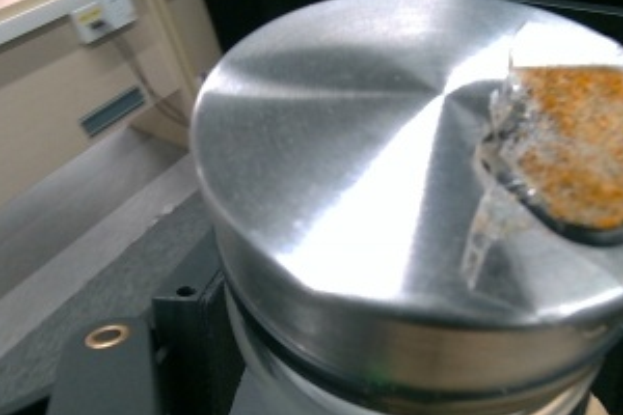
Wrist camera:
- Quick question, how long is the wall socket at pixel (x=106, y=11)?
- 0.19 meters
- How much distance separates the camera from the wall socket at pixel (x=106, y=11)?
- 1.34 meters
